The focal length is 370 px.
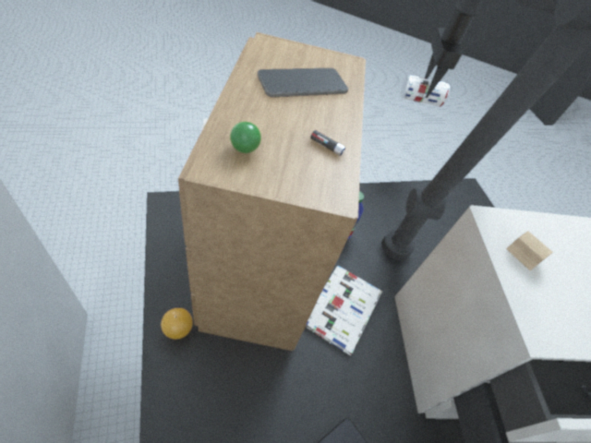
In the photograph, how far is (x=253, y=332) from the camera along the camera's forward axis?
75.7 centimetres

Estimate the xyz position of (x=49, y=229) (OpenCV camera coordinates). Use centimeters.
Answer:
(-112.6, 3.6, 168.8)

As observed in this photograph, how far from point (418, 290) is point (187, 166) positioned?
1.907 ft

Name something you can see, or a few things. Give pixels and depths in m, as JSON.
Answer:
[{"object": "ball", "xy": [246, 137], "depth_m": 0.450}, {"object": "can", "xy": [420, 89], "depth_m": 1.028}, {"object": "phone", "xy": [301, 82], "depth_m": 0.593}, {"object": "battery", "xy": [328, 142], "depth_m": 0.504}]

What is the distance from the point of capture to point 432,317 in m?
0.746

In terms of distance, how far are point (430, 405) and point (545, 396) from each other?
20.9 cm

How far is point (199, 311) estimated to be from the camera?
0.716m

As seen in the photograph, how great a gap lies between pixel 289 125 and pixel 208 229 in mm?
189

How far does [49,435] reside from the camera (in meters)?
1.053

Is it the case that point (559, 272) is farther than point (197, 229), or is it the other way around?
point (559, 272)

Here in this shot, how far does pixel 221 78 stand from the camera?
265.6 cm

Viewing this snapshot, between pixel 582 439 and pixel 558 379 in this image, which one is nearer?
pixel 582 439

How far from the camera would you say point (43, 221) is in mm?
1709

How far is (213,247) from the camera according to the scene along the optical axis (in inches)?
21.10

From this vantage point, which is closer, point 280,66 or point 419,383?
point 280,66

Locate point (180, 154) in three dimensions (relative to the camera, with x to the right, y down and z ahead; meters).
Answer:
(-0.661, -0.385, 2.121)

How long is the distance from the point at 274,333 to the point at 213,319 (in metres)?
0.125

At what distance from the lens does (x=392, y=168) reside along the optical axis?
2363 millimetres
